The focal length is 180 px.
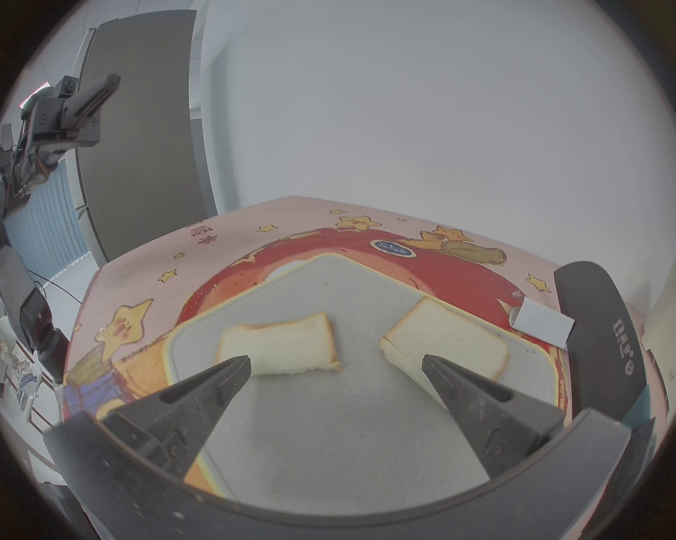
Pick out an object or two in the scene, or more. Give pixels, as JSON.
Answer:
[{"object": "cutting board", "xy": [366, 450]}]

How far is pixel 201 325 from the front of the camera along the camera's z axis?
127 millimetres

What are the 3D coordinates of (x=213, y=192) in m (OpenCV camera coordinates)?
(-0.842, -0.530, 1.046)

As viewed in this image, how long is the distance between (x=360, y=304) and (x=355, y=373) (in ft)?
0.201

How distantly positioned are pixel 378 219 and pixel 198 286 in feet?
1.051

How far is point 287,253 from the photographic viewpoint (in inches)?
9.25

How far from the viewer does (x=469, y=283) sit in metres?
0.174

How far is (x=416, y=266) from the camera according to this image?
0.675 ft

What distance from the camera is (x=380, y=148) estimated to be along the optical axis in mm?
350

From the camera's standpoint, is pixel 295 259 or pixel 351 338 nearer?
pixel 351 338

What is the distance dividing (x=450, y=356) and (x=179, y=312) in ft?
0.756

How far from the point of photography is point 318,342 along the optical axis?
111mm

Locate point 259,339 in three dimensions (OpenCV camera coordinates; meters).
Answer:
(-0.051, 0.046, 0.111)

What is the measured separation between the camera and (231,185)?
0.835m

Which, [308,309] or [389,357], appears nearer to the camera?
[389,357]

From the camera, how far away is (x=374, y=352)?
11.2cm

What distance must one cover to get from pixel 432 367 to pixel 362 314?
68 millimetres

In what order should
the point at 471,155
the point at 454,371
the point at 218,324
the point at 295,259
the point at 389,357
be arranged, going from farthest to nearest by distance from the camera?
1. the point at 471,155
2. the point at 295,259
3. the point at 218,324
4. the point at 389,357
5. the point at 454,371
